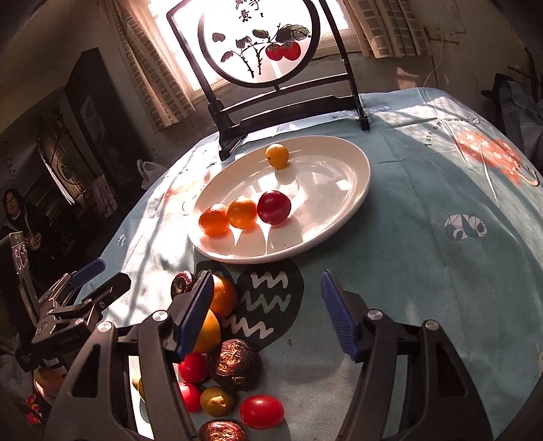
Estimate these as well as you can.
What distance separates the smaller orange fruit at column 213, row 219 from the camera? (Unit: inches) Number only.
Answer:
9.8
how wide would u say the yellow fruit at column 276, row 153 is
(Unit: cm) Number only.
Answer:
3.7
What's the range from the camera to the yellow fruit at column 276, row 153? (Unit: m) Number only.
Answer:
0.323
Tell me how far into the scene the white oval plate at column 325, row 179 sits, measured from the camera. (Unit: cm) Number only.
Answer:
27.5
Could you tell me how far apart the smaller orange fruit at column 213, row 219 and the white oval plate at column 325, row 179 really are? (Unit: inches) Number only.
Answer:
6.1
